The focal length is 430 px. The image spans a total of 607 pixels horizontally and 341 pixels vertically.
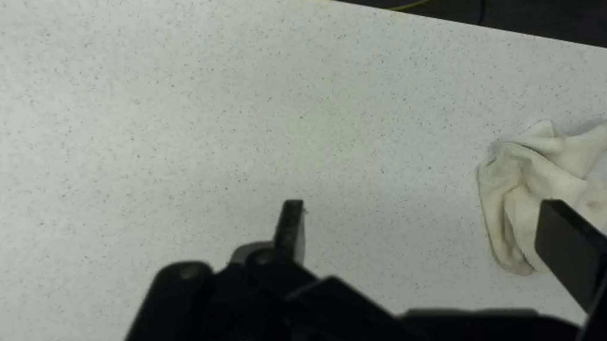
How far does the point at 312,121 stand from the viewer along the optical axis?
431 millimetres

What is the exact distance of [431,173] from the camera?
1.467 feet

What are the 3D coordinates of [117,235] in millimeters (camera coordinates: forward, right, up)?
(454, -187, -65)

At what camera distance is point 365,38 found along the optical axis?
41.0 cm

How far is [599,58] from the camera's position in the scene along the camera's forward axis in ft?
1.35

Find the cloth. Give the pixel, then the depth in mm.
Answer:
[539, 177], 443 mm

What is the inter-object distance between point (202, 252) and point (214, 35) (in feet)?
0.72

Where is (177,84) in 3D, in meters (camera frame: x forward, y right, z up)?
(0.419, -0.119, 0.082)

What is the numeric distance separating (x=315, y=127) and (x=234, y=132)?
8.0 cm

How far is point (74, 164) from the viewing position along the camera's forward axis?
435 mm

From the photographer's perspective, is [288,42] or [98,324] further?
[98,324]

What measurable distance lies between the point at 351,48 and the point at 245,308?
340 mm

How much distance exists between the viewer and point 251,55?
0.41m

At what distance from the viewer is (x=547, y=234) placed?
5.82 inches

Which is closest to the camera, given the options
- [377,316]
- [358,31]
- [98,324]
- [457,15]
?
[377,316]

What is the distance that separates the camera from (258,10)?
0.40 metres

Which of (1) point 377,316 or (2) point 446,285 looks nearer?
(1) point 377,316

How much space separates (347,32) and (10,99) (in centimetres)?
31.7
